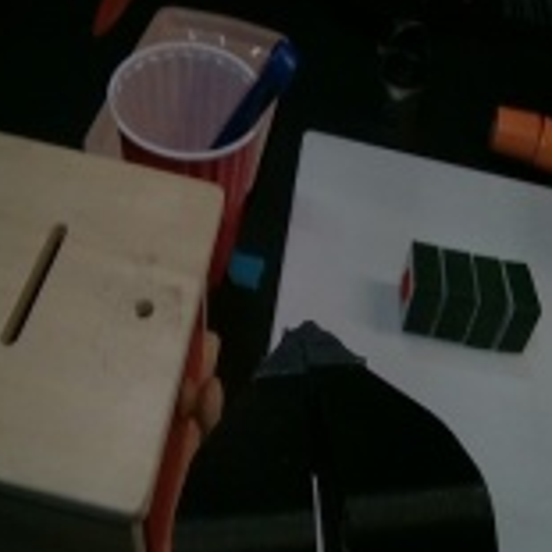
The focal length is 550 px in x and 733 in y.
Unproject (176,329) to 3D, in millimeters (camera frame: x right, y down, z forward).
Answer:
(-36, 15, 203)

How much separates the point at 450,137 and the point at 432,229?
4.04 inches

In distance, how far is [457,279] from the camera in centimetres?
33.3

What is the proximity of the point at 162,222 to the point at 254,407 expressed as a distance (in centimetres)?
14.4

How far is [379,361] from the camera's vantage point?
0.344 meters

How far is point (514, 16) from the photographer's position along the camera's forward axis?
0.583 metres

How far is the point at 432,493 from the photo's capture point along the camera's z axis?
2.98 inches

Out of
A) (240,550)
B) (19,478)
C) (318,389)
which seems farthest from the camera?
(19,478)

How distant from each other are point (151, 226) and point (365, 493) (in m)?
0.169

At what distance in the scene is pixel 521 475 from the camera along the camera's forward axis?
30.5 cm

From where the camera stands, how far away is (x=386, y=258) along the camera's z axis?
0.395 meters

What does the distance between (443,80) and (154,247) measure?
1.306ft

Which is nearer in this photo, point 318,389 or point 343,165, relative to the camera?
point 318,389

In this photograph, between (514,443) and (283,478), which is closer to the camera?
(283,478)

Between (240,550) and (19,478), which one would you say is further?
(19,478)

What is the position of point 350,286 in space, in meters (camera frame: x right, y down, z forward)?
(0.051, 0.005, 0.376)

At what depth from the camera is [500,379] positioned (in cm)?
34.0

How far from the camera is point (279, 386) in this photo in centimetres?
11.2

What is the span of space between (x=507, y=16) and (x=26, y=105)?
0.484 m

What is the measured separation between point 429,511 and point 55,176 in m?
0.218

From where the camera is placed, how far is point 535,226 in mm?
424

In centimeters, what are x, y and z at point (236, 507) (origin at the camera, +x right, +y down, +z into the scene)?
(-0.5, 2.4, 7.8)

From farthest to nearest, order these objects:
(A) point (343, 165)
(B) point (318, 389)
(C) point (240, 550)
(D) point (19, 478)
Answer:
(A) point (343, 165) > (D) point (19, 478) > (B) point (318, 389) > (C) point (240, 550)
